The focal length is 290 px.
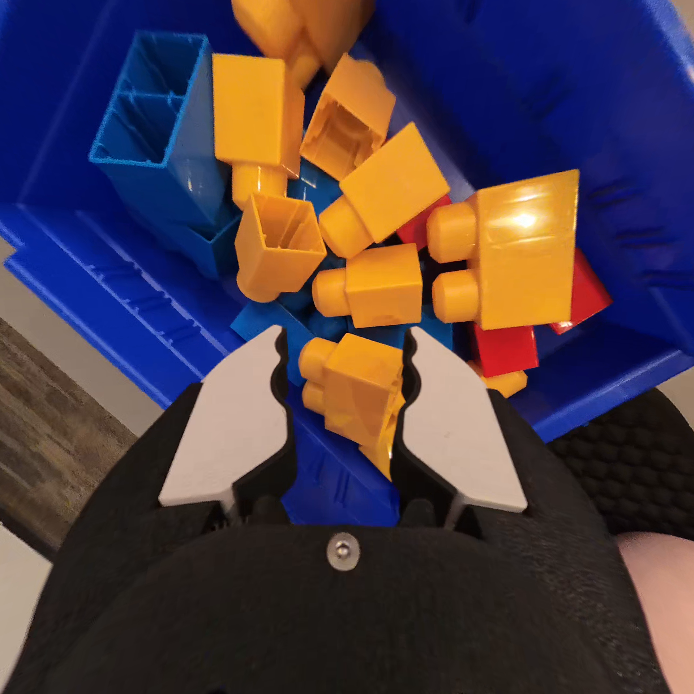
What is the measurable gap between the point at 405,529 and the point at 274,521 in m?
0.03

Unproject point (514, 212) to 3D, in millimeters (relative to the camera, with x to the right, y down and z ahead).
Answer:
(71, -57, 124)

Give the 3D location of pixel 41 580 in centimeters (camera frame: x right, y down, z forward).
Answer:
(-166.1, 127.0, 158.3)

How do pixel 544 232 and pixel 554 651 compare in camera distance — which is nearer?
pixel 554 651

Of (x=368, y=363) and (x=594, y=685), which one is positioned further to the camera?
(x=368, y=363)

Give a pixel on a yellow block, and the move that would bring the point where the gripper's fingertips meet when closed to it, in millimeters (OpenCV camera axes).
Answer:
(356, 390), offset (6, 31, 12)

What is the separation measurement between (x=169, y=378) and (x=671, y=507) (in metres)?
0.34

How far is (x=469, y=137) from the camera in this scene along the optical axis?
166 mm

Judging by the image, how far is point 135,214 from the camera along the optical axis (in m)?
0.17

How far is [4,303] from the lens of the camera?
258mm

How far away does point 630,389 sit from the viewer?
15.6cm

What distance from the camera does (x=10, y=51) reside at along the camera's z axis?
10.3cm

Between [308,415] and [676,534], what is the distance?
0.29 meters

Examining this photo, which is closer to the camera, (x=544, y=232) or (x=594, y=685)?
(x=594, y=685)

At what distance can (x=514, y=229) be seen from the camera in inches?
4.95

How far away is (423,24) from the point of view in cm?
13.5

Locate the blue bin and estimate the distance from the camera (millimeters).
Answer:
[124, 300], 153 millimeters

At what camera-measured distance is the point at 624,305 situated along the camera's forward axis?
16.1cm

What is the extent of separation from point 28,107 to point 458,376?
0.20 m
